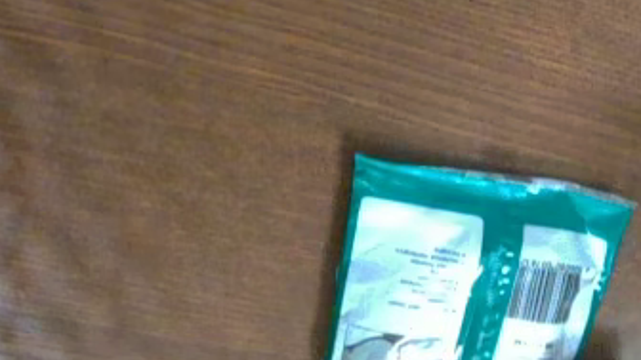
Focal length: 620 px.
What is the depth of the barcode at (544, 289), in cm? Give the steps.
True size ≈ 2.9 cm
Endpoints: (540, 320), (549, 264)
Size in pixels = √((549 − 540)² + (320 − 264)²) = 57 px
Depth = focal length × true size ÷ size in pixels = 620 × 2.9 ÷ 57 = 31.5 cm
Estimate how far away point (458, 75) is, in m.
0.301
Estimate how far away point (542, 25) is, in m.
0.301
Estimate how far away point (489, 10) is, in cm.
29.7
